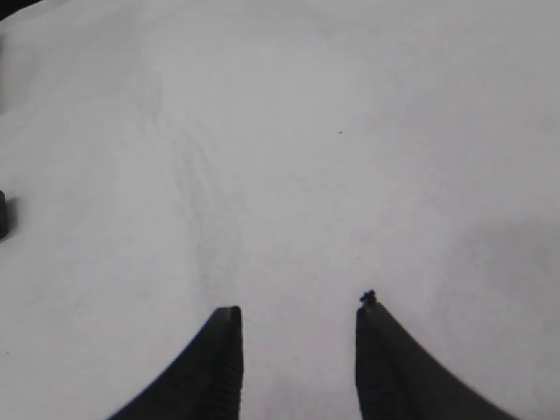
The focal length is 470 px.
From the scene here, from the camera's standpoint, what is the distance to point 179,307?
0.241 meters

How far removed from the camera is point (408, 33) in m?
0.308

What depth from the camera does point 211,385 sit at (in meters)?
0.089

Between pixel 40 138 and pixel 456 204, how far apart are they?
1.007 ft

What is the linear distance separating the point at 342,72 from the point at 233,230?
13.0 cm

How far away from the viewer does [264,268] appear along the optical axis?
239 mm

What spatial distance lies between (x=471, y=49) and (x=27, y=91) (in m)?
0.361

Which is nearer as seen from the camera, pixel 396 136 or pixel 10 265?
pixel 396 136

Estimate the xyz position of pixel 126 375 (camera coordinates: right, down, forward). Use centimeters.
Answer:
(-7.2, 7.7, 23.0)

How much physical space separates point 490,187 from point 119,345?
0.643ft

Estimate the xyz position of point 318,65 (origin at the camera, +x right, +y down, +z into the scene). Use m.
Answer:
(0.026, -0.098, 0.318)

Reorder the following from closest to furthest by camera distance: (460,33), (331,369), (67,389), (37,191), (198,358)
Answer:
(198,358)
(331,369)
(67,389)
(460,33)
(37,191)

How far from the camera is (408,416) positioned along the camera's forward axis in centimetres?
7.7

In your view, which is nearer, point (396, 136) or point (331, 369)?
point (331, 369)

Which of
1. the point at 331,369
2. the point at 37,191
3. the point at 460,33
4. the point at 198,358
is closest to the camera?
the point at 198,358

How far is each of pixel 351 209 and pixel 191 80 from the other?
0.178m

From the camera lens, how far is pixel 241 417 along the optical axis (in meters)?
0.201

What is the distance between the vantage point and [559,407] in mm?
168

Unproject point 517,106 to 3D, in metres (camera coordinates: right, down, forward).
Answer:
(0.125, -0.054, 0.247)

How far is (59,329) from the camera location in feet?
0.845

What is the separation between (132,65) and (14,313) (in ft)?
0.698

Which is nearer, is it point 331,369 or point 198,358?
point 198,358

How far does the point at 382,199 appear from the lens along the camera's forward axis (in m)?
0.240
